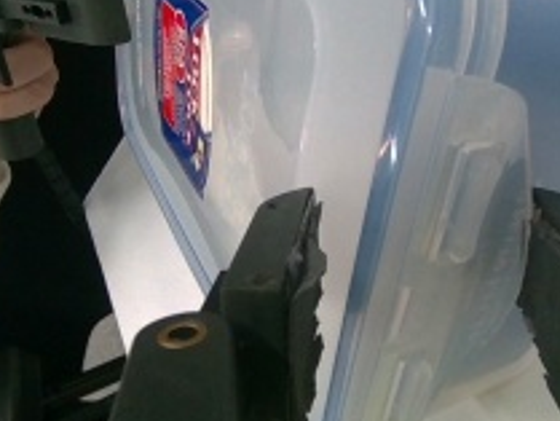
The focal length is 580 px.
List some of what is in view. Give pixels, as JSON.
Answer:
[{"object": "container", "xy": [317, 44]}]

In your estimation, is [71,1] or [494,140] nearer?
[494,140]

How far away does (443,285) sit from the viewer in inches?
3.63

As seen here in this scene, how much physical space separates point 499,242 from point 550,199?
11mm

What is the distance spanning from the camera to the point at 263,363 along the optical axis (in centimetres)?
7.3

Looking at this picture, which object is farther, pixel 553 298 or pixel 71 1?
pixel 71 1

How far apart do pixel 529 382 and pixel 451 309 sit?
0.243 ft

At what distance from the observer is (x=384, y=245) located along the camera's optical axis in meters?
0.086

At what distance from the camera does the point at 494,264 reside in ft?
0.309

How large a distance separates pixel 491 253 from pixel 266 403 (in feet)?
0.144

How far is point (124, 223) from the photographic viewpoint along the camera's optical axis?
369mm

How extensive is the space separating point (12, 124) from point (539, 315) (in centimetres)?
29.0

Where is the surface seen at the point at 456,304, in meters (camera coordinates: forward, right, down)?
(0.095, 0.030, 0.016)

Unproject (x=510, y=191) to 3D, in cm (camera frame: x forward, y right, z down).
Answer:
(8.9, 3.7, -0.3)

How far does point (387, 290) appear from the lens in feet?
0.293

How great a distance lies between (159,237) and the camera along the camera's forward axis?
0.331 meters

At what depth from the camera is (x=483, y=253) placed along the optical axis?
0.092 meters
